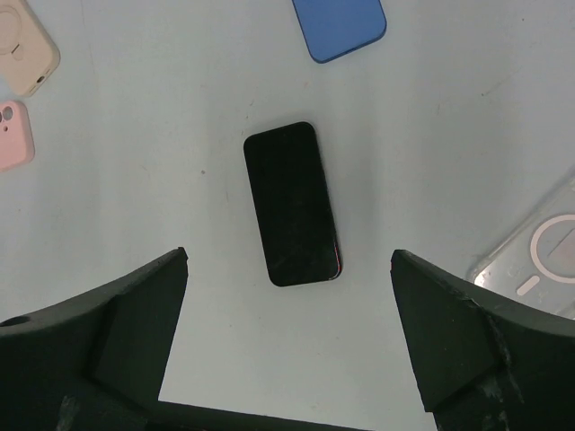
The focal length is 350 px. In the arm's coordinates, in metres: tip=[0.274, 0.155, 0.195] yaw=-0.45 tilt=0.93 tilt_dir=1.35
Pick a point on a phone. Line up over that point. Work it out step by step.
Phone: at (288, 184)
Spot straight below the gripper: (349, 237)
Offset right in the picture ≈ -0.053 m
Offset up in the picture ≈ 0.049 m
Picture right, in the arm's axes = (cos(yaw), sin(yaw)) = (cos(-0.45), sin(-0.45)) = (0.900, -0.435)
Picture up, in the arm's axes = (-sin(yaw), cos(yaw)) = (0.435, 0.900)
Move = offset right × picture right + offset up × picture up = -0.053 × (0.900, -0.435) + 0.049 × (0.435, 0.900) = (-0.026, 0.067) m
Goal = tip + move = (0.274, 0.155) + (-0.026, 0.067) = (0.248, 0.222) m
Distance to move = √((-0.026)² + 0.067²) = 0.072 m
Lined up to begin with (within 0.02 m)? 0.072 ≥ 0.02, so no
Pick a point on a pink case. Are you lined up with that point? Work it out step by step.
Pink case: at (16, 144)
Spot straight below the gripper: (349, 237)
Offset right in the picture ≈ -0.382 m
Offset up in the picture ≈ 0.108 m
Picture right, in the arm's axes = (cos(yaw), sin(yaw)) = (cos(-0.45), sin(-0.45)) = (0.900, -0.435)
Picture up, in the arm's axes = (-sin(yaw), cos(yaw)) = (0.435, 0.900)
Move = offset right × picture right + offset up × picture up = -0.382 × (0.900, -0.435) + 0.108 × (0.435, 0.900) = (-0.297, 0.263) m
Goal = tip + move = (0.274, 0.155) + (-0.297, 0.263) = (-0.023, 0.418) m
Distance to move = √((-0.297)² + 0.263²) = 0.397 m
Lined up (within 0.02 m)? 0.397 ≥ 0.02, so no
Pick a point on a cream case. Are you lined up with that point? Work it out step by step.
Cream case: at (29, 53)
Spot straight below the gripper: (349, 237)
Offset right in the picture ≈ -0.359 m
Offset up in the picture ≈ 0.211 m
Picture right, in the arm's axes = (cos(yaw), sin(yaw)) = (cos(-0.45), sin(-0.45)) = (0.900, -0.435)
Picture up, in the arm's axes = (-sin(yaw), cos(yaw)) = (0.435, 0.900)
Move = offset right × picture right + offset up × picture up = -0.359 × (0.900, -0.435) + 0.211 × (0.435, 0.900) = (-0.231, 0.346) m
Goal = tip + move = (0.274, 0.155) + (-0.231, 0.346) = (0.043, 0.501) m
Distance to move = √((-0.231)² + 0.346²) = 0.416 m
Lined up (within 0.02 m)? 0.416 ≥ 0.02, so no
